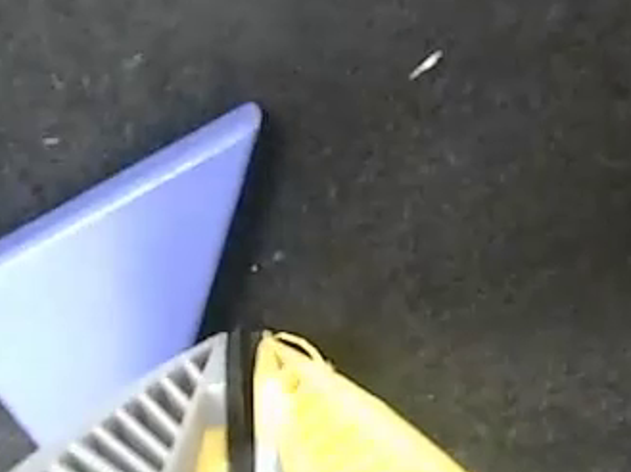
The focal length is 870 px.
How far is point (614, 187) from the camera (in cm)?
11.2
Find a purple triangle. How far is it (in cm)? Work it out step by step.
Pixel: (73, 306)
Opposite edges: (83, 194), (176, 353)
Apparent span = √((176 - 83)² + (353 - 194)²) = 184 px
Actual span ≈ 2.4 cm
Distance from the camera = focal length · actual span / apparent span = 870 · 2.4 / 184 = 11.3 cm
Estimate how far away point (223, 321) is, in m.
0.121
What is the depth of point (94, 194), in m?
0.111
